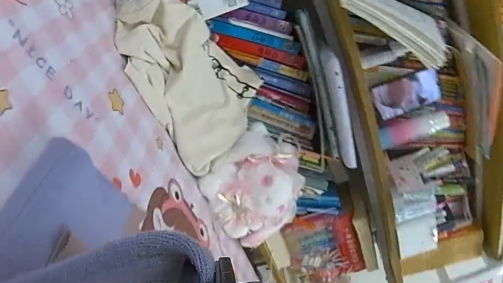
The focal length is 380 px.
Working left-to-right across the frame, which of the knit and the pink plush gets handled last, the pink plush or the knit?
The pink plush

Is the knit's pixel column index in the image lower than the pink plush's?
Yes

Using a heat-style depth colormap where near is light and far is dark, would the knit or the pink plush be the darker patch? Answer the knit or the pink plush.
The pink plush

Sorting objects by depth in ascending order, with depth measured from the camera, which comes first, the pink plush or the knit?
The knit

